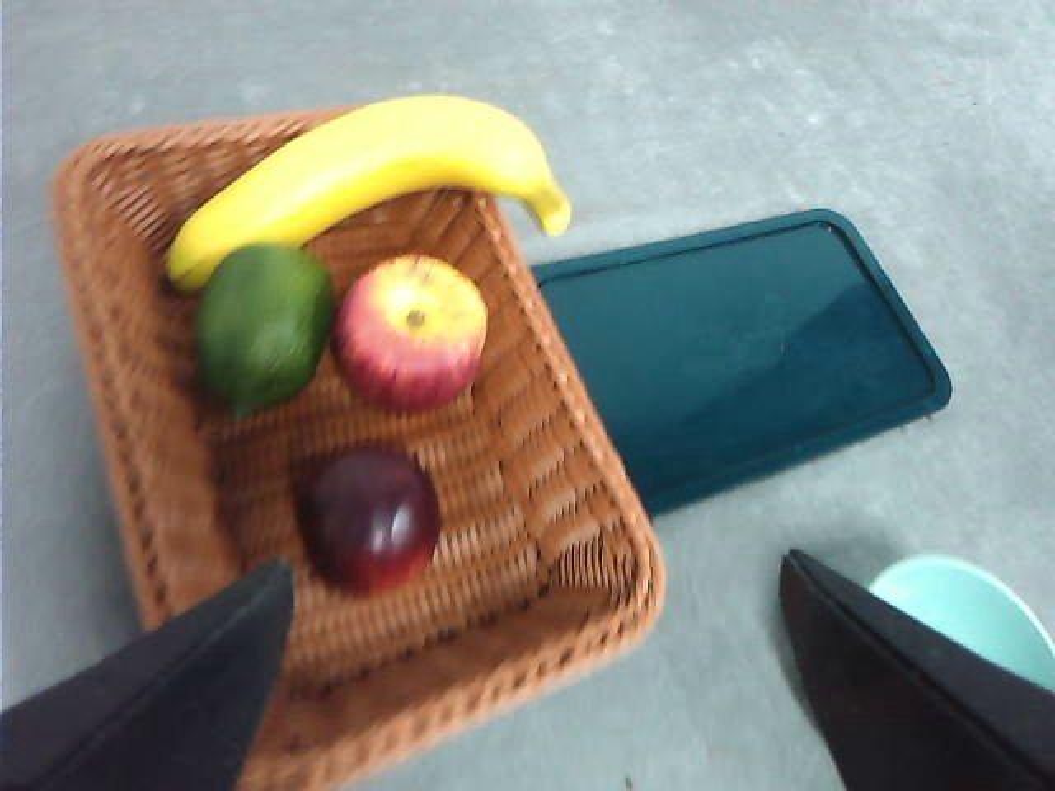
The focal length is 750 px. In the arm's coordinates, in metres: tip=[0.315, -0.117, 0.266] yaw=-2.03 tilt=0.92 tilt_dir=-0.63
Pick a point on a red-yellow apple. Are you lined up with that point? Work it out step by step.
Red-yellow apple: pixel (409, 330)
Where the gripper would land if lowered vertically: (437, 727)
Gap right in the picture ≈ -0.025 m
Gap up in the picture ≈ 0.157 m
Picture right, in the arm's axes = (cos(yaw), sin(yaw)) = (cos(-2.03), sin(-2.03)) = (-0.443, -0.896)
Picture up, in the arm's axes = (-sin(yaw), cos(yaw)) = (0.896, -0.443)
Move = gap right × picture right + gap up × picture up = -0.025 × (-0.443, -0.896) + 0.157 × (0.896, -0.443) = (0.152, -0.047) m
Target = tip + move = (0.315, -0.117) + (0.152, -0.047) = (0.467, -0.164) m
Distance to move = √(0.152² + (-0.047)²) = 0.159 m
Lined up (within 0.02 m)? 0.159 ≥ 0.02, so no
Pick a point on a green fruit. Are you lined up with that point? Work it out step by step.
Green fruit: pixel (261, 323)
Where the gripper would land if lowered vertically: (437, 727)
Gap right in the picture ≈ -0.089 m
Gap up in the picture ≈ 0.157 m
Picture right, in the arm's axes = (cos(yaw), sin(yaw)) = (cos(-2.03), sin(-2.03)) = (-0.443, -0.896)
Picture up, in the arm's axes = (-sin(yaw), cos(yaw)) = (0.896, -0.443)
Move = gap right × picture right + gap up × picture up = -0.089 × (-0.443, -0.896) + 0.157 × (0.896, -0.443) = (0.180, 0.010) m
Target = tip + move = (0.315, -0.117) + (0.180, 0.010) = (0.495, -0.107) m
Distance to move = √(0.180² + 0.010²) = 0.180 m
Lined up (within 0.02 m)? 0.180 ≥ 0.02, so no
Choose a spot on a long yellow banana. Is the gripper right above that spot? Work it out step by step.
Long yellow banana: pixel (365, 165)
Where the gripper would land if lowered vertically: (437, 727)
Gap right in the picture ≈ -0.055 m
Gap up in the picture ≈ 0.242 m
Picture right, in the arm's axes = (cos(yaw), sin(yaw)) = (cos(-2.03), sin(-2.03)) = (-0.443, -0.896)
Picture up, in the arm's axes = (-sin(yaw), cos(yaw)) = (0.896, -0.443)
Move = gap right × picture right + gap up × picture up = -0.055 × (-0.443, -0.896) + 0.242 × (0.896, -0.443) = (0.241, -0.058) m
Target = tip + move = (0.315, -0.117) + (0.241, -0.058) = (0.556, -0.175) m
Distance to move = √(0.241² + (-0.058)²) = 0.248 m
Lined up (within 0.02 m)? 0.248 ≥ 0.02, so no
